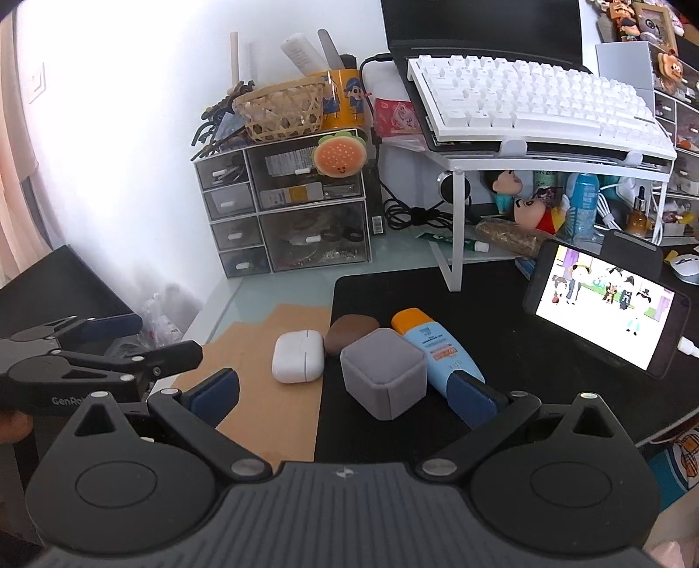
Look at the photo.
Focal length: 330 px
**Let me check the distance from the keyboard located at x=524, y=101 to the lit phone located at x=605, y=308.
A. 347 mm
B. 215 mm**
B

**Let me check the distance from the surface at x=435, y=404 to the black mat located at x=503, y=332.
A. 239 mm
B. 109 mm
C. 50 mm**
B

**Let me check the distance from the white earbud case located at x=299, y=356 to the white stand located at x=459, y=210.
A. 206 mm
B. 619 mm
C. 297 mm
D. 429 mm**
A

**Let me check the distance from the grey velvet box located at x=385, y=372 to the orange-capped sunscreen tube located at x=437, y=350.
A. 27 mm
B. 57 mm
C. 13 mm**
B

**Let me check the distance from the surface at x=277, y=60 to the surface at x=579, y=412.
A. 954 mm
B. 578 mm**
B

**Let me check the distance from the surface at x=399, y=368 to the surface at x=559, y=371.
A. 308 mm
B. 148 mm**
B

